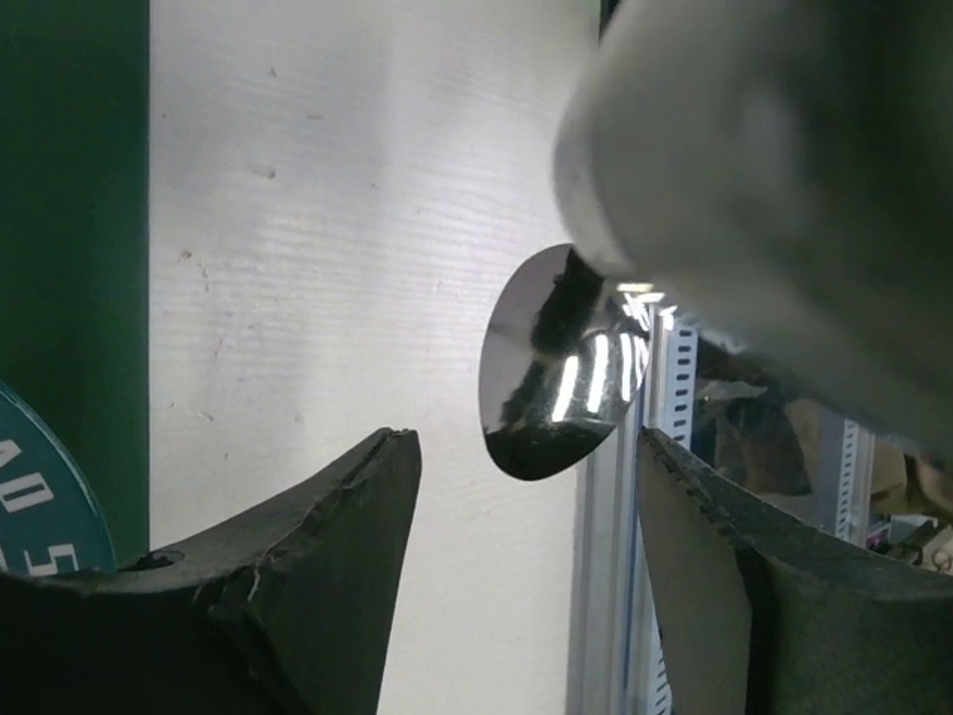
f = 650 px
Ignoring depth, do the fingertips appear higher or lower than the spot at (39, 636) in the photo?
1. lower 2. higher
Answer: 2. higher
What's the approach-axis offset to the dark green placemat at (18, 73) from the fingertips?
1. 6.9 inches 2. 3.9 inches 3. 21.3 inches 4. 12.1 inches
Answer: 2. 3.9 inches
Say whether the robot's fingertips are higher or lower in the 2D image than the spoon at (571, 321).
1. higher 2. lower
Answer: 2. lower
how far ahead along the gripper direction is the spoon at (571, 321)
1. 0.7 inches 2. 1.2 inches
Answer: 1. 0.7 inches
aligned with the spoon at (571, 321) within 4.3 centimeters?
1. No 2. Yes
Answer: 2. Yes
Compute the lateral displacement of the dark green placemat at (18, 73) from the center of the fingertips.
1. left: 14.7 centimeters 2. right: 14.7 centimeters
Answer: 1. left: 14.7 centimeters
